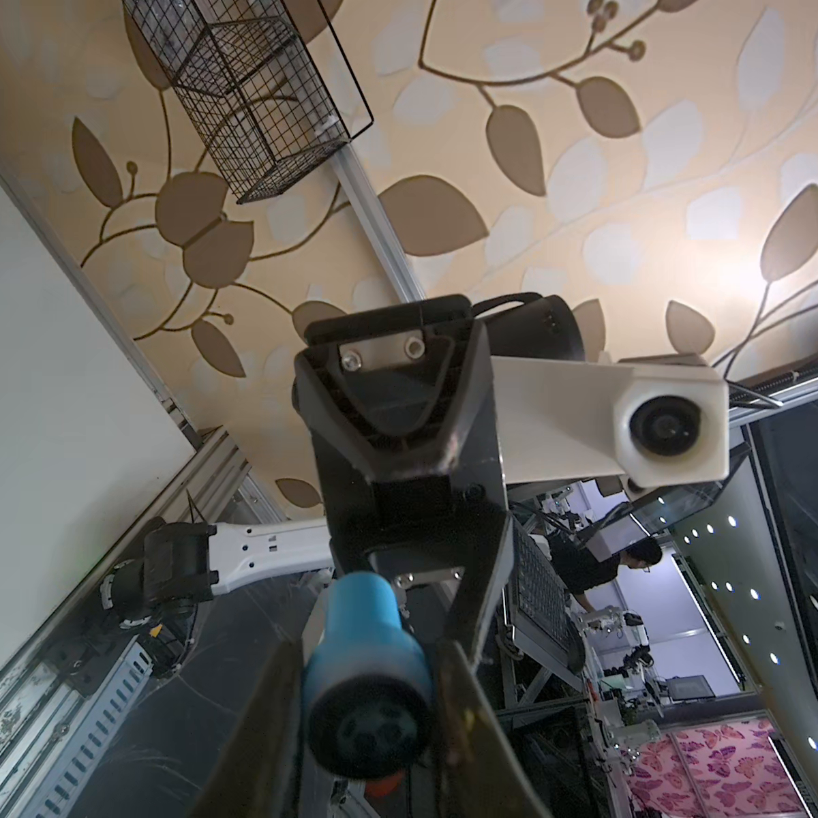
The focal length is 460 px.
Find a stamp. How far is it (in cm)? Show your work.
Location: (367, 659)
Edges: (303, 676), (431, 676)
Size in the image = 431 - 303 = 128 px
Real size ~ 2.2 cm
Distance = focal length * real size / size in the image = 460 * 2.2 / 128 = 7.9 cm
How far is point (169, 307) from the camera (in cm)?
72.7
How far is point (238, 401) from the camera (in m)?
0.781
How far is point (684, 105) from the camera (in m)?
0.499
